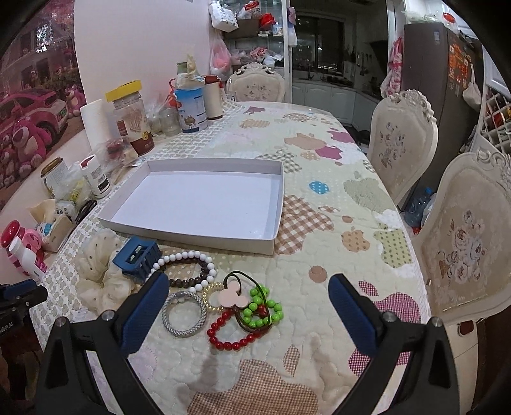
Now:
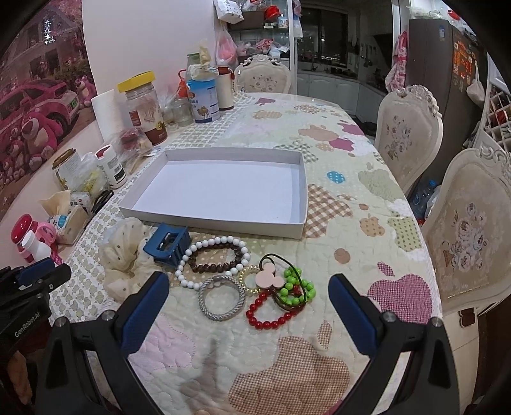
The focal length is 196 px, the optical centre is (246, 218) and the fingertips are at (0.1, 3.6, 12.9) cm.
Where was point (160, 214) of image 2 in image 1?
[134, 227]
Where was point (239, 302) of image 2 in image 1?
[200, 320]
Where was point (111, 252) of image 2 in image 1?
[84, 263]
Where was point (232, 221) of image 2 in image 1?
[199, 235]
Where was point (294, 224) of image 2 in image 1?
[264, 239]
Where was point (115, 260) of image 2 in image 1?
[87, 270]
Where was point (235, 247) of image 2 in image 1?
[201, 262]
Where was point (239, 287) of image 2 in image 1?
[201, 304]
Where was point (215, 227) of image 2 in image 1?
[185, 241]
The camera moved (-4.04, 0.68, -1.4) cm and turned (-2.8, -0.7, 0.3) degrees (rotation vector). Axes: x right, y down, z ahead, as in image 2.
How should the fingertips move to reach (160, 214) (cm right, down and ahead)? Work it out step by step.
In image 1: (134, 227)
Lens distortion: too large to triangulate
Estimated depth: about 29.4 cm
Right of the camera: about -13.8 cm
Down from the camera: about -0.6 cm
Offset = (right, down, depth) - fingertips = (-13.8, -0.6, 29.4) - (0.1, 3.6, 12.9) = (-13.9, -4.2, 16.5) cm
Would the fingertips close on that exact spot? no
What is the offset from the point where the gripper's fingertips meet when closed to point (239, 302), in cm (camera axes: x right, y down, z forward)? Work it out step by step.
In image 1: (200, 320)
Lens distortion: too large to triangulate
Estimated depth: about 21.7 cm
Right of the camera: about -0.9 cm
Down from the camera: about 10.0 cm
Offset = (right, down, depth) - fingertips = (-0.9, 10.0, 21.7) - (0.1, 3.6, 12.9) = (-1.0, 6.4, 8.8) cm
Would the fingertips close on that exact spot? no
